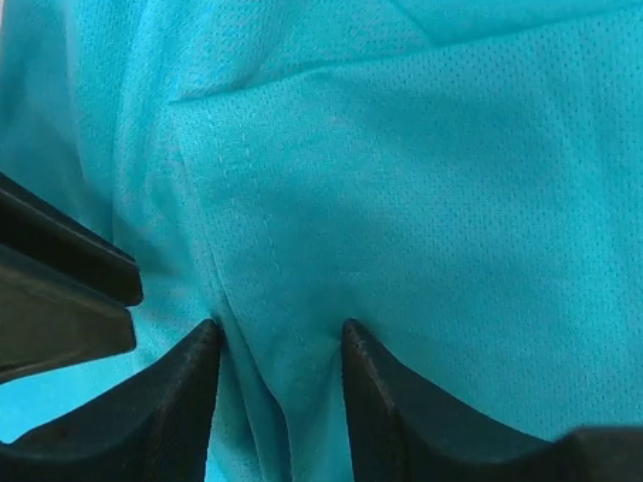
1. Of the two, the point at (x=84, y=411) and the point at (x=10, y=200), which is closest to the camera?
the point at (x=84, y=411)
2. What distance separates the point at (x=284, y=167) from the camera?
around 0.135m
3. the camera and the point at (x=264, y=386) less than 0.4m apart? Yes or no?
yes
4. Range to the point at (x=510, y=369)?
around 0.130m
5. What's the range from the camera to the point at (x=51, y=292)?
around 0.118m
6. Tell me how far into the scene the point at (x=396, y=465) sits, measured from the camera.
around 0.074m
